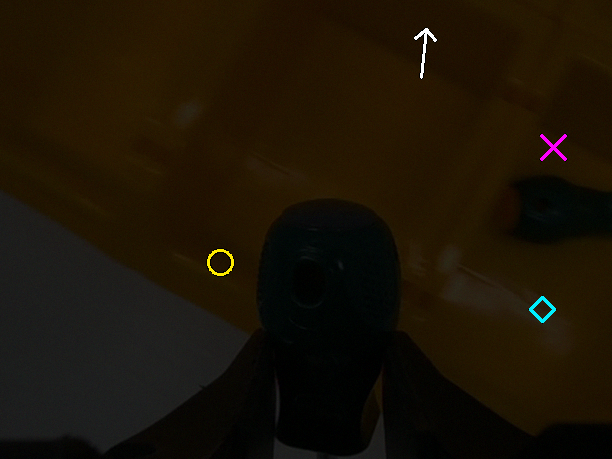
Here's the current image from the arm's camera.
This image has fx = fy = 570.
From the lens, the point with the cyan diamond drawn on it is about 28.2 centimeters away.
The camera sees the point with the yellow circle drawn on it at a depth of 26.9 centimeters.
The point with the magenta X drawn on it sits 28.7 centimeters from the camera.
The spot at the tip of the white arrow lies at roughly 26.8 centimeters from the camera.
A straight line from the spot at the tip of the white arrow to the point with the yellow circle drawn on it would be 14.6 centimeters long.
